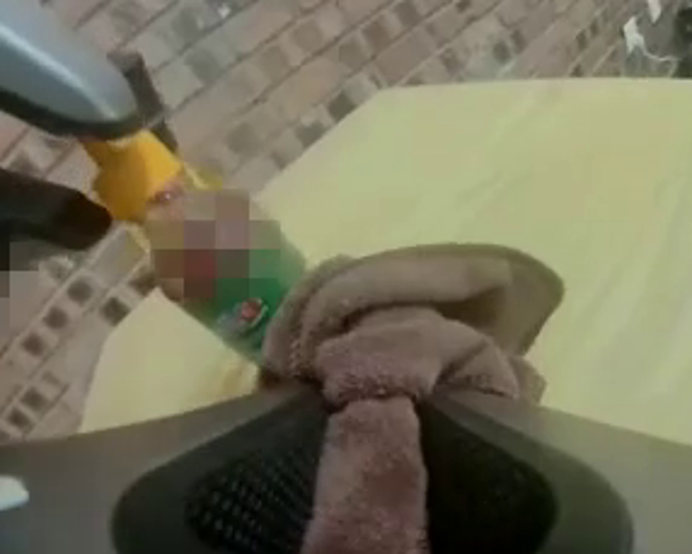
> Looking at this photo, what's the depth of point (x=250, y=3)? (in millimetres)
The camera is 432 millimetres from point (x=250, y=3).
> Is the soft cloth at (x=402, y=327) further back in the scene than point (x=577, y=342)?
no
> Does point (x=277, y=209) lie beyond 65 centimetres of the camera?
no
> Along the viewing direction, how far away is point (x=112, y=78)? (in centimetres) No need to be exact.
It's about 10 centimetres away.
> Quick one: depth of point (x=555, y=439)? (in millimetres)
That's 65 millimetres.
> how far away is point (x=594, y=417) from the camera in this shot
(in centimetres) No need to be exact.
Estimated at 11 centimetres.
